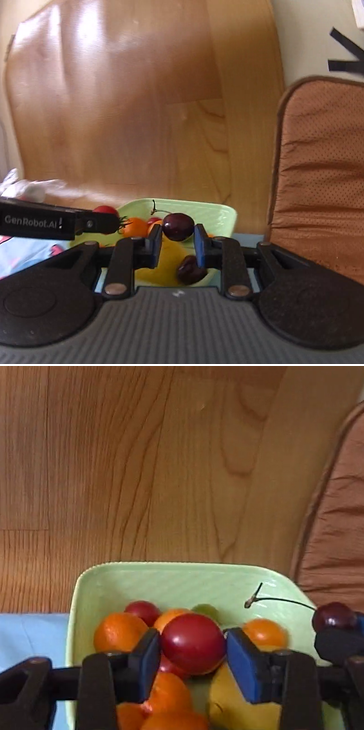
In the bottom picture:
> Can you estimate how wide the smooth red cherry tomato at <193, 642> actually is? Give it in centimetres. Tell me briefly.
Just about 2.9 cm.
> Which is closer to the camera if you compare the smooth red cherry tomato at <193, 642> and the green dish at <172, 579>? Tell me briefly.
The smooth red cherry tomato, by the look of it.
